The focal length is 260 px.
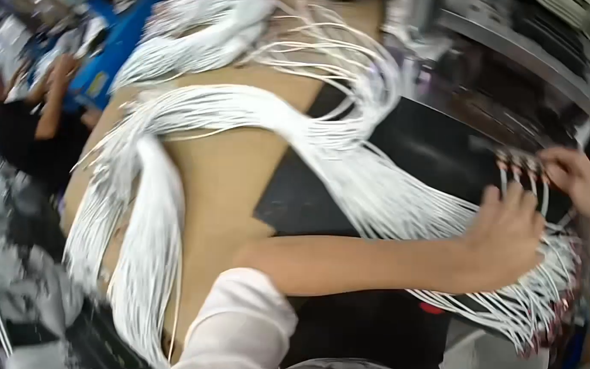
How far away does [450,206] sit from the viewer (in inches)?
11.52

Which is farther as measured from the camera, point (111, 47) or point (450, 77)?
point (111, 47)

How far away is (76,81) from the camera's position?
26.69 inches

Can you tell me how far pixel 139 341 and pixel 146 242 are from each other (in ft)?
0.67

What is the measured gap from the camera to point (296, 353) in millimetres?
547

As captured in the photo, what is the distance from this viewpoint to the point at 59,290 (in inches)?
50.56

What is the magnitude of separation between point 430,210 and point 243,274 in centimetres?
22.9

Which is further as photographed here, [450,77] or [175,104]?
[175,104]

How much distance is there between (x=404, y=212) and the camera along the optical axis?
11.64 inches

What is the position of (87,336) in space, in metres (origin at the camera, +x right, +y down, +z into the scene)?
(-1.880, 1.374, 1.519)

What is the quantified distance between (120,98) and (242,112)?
16.85 inches

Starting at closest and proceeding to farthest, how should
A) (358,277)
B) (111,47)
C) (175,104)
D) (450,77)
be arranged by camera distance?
(358,277), (450,77), (175,104), (111,47)

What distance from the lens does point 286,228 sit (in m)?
0.37

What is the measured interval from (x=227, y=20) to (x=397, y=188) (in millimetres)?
444

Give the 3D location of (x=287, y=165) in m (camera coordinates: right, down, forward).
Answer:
(-0.010, -0.027, 0.377)

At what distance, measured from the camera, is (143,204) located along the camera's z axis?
1.285 feet

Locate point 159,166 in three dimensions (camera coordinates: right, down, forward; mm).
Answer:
(-227, -31, 402)

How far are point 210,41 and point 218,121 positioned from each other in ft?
0.62

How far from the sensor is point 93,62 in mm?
669

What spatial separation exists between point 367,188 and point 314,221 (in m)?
0.10

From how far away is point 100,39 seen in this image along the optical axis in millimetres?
675

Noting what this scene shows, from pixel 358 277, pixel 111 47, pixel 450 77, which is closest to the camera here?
pixel 358 277
